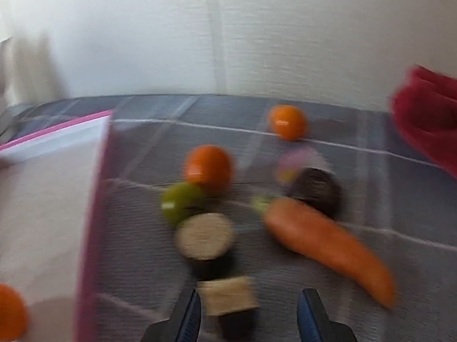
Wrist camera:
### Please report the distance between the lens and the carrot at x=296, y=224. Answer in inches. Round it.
Around 8 inches.

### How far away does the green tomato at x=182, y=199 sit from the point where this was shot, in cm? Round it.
Somewhere near 21 centimeters.

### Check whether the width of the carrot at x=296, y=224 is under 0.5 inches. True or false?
false

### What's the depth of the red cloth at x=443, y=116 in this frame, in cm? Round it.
Looks like 23 centimeters.

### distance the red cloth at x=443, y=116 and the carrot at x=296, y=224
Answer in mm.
Looks like 172 millimeters.

